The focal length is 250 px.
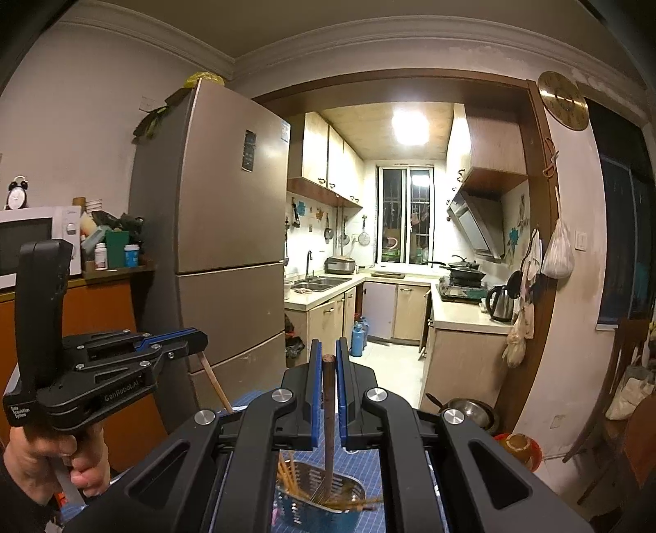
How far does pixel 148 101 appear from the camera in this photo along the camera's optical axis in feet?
2.803

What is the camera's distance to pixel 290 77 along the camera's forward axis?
1.162 meters

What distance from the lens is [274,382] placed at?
117.5 centimetres

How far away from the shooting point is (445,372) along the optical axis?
1.319m

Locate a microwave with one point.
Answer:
[27,228]

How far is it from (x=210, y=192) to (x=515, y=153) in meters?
1.544

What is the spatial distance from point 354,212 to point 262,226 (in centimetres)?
246.2

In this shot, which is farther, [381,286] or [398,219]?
[398,219]

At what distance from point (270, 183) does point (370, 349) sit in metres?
2.272

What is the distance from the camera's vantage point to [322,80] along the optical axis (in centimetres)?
108.8

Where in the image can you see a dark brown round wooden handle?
(329, 410)

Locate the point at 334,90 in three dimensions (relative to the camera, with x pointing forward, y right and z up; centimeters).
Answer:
(112.9, 4.0, 105.4)

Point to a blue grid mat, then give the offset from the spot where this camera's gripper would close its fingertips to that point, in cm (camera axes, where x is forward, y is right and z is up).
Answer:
[365, 463], offset (33.0, 8.6, -38.4)

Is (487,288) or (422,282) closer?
(487,288)

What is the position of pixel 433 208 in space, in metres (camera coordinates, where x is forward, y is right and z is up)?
(3.028, 1.397, 0.923)

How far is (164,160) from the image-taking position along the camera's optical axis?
0.719 m

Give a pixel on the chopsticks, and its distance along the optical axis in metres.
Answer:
(287,472), 0.312 metres

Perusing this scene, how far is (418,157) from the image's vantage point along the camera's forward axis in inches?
109.93

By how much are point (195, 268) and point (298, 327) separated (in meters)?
1.013

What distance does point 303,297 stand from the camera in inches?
72.03

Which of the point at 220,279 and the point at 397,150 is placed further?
the point at 397,150

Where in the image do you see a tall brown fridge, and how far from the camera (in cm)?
(222,213), 81.3 cm
